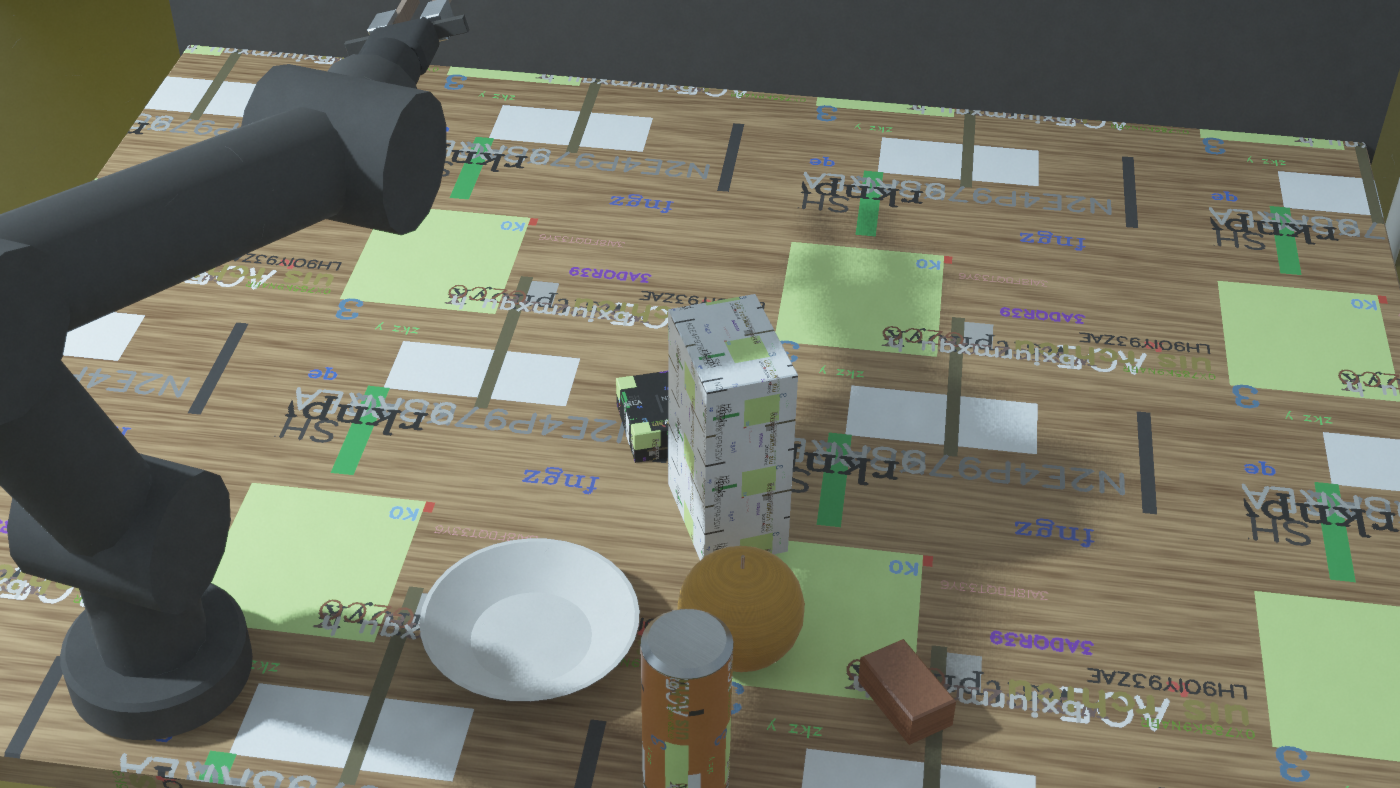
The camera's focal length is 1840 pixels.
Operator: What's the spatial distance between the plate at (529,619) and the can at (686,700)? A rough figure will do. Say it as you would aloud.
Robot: Twenty-two centimetres
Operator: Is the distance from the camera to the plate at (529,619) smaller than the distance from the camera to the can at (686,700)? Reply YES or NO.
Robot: NO
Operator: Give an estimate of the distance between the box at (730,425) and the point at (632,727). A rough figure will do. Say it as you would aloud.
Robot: Twenty centimetres
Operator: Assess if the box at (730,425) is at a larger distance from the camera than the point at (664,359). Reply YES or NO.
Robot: NO
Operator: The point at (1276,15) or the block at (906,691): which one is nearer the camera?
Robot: The block at (906,691)
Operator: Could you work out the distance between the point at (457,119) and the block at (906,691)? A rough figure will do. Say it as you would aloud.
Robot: Seventy-nine centimetres
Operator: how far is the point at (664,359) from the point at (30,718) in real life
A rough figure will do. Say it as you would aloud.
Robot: Fifty-four centimetres
